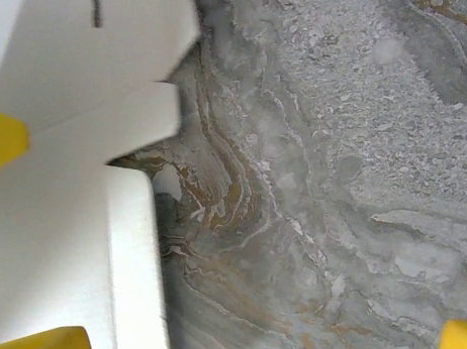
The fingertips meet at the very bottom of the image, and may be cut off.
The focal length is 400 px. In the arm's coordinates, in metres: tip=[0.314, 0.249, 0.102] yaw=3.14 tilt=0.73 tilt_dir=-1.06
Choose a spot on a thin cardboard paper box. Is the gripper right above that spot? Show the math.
Thin cardboard paper box: at (48, 243)
Going straight down, the gripper lands at: (345, 306)
Gap right in the picture ≈ -0.183 m
Gap up in the picture ≈ 0.035 m
Picture right, in the arm's axes = (cos(yaw), sin(yaw)) = (cos(3.14), sin(3.14)) = (-1.000, 0.002)
Picture up, in the arm's axes = (-sin(yaw), cos(yaw)) = (-0.002, -1.000)
Move = gap right * picture right + gap up * picture up = -0.183 * (-1.000, 0.002) + 0.035 * (-0.002, -1.000) = (0.183, -0.035) m
Goal = tip + move = (0.314, 0.249) + (0.183, -0.035) = (0.497, 0.214) m
Length of the move = sqrt(0.183^2 + (-0.035)^2) = 0.186 m
Lined up (within 0.02 m)? 0.186 >= 0.02, so no
